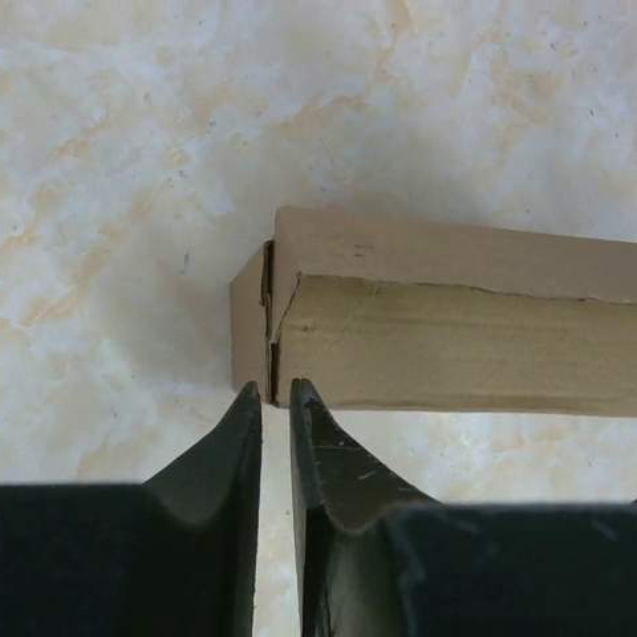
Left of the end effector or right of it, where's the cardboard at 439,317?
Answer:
right
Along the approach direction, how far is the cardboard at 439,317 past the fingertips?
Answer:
36 millimeters
